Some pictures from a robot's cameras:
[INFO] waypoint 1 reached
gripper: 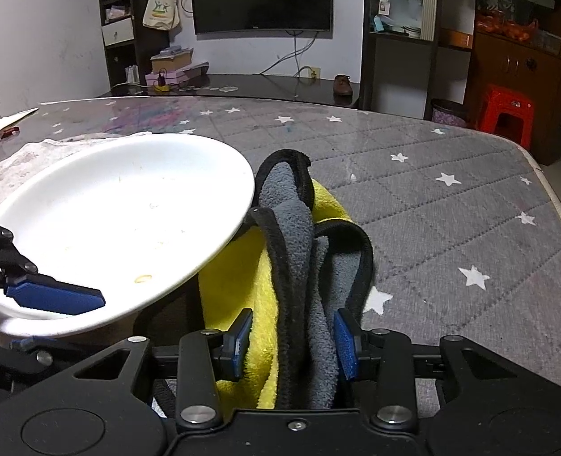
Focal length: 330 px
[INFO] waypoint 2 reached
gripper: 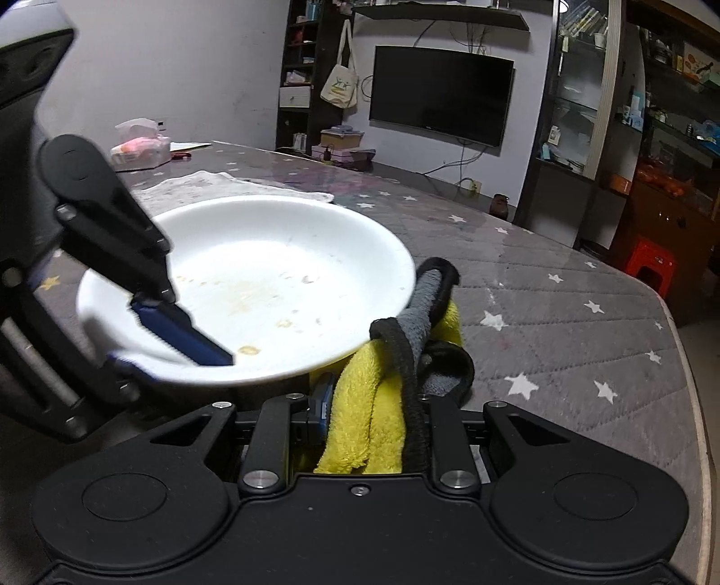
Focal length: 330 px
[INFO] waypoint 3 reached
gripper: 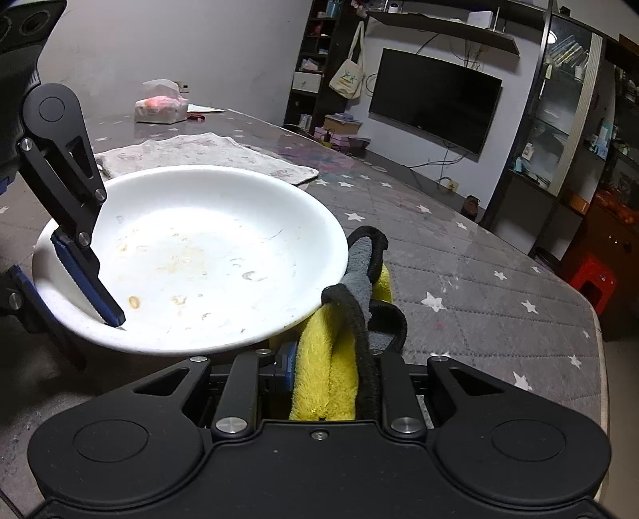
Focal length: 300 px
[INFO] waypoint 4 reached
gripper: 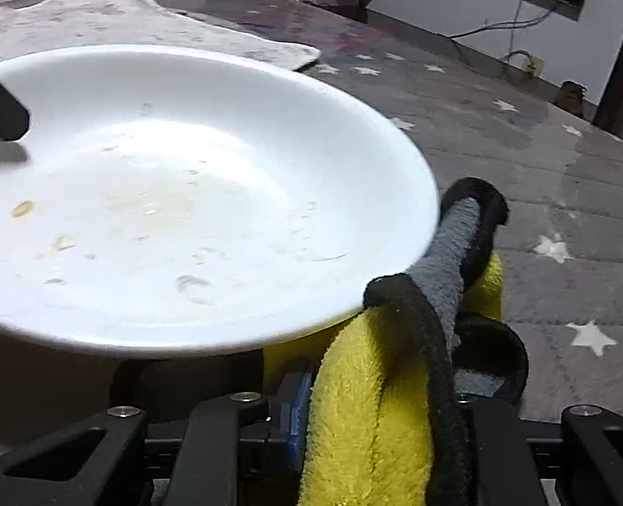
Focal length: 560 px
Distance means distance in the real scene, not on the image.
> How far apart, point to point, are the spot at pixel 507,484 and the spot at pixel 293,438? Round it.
Around 4 cm.
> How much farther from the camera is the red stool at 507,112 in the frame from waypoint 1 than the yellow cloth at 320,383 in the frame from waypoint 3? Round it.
137 cm.
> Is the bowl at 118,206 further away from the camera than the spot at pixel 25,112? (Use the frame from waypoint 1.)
No.
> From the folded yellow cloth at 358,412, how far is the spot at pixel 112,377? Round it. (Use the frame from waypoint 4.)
Around 9 cm.
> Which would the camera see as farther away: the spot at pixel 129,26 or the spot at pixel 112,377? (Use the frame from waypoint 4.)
The spot at pixel 129,26.
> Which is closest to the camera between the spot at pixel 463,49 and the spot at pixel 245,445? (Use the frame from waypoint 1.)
The spot at pixel 245,445.
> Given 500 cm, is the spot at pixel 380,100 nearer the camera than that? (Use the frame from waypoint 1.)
Yes.
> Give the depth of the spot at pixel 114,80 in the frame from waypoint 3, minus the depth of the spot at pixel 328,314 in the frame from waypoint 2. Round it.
118 cm.
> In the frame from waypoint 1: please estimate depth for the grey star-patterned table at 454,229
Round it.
Around 24 cm.
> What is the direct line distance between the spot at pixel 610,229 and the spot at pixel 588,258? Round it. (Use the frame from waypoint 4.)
Around 5 cm.
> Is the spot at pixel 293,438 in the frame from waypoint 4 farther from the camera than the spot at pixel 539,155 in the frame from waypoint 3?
No.
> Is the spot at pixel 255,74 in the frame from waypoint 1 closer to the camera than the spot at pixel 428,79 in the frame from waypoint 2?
No.
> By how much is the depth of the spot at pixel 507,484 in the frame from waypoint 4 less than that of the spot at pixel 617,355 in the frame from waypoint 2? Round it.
16 cm.
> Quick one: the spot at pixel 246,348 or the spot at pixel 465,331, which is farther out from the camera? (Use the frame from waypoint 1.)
The spot at pixel 465,331.
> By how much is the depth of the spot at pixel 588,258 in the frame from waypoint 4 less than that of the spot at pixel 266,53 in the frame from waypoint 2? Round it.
178 cm.
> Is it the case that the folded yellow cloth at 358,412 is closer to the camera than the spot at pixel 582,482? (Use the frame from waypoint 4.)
No.
